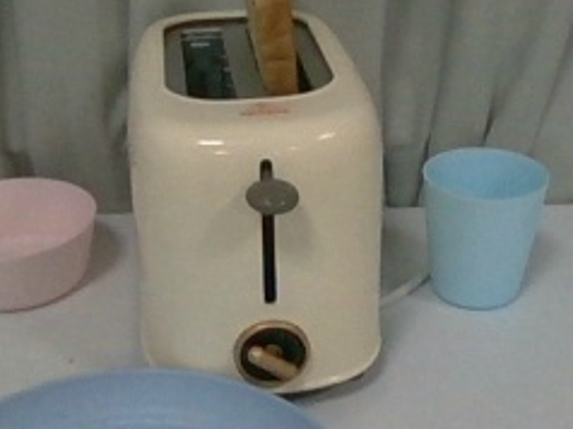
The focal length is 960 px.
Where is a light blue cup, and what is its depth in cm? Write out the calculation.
Location: (482, 225)
Edges: (470, 309), (490, 149)
Size in pixels = √((490 - 470)² + (309 - 149)²) = 161 px
Actual size ≈ 10.4 cm
Depth = focal length × actual size / size in pixels = 960 × 10.4 / 161 = 62.0 cm
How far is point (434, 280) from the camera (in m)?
0.619
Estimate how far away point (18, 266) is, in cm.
59.6
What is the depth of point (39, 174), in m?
0.689
